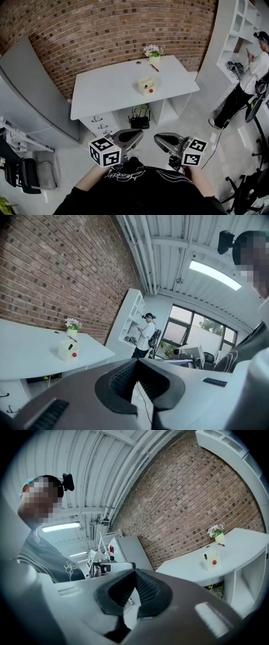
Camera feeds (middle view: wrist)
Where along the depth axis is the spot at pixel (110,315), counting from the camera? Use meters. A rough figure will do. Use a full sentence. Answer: Seen from the camera, the spot at pixel (110,315) lies at a depth of 1.5 metres.
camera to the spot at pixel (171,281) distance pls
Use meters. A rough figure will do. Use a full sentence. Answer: The spot at pixel (171,281) sits 2.1 metres from the camera.
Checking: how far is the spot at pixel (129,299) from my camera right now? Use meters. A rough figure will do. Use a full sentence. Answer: The depth of the spot at pixel (129,299) is 1.5 metres.
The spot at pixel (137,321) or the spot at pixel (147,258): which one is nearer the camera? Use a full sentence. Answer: Comparing the spot at pixel (137,321) with the spot at pixel (147,258), the nearer to the camera is the spot at pixel (147,258).
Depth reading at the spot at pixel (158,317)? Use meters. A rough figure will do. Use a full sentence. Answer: The photo places the spot at pixel (158,317) at a depth of 2.5 metres.
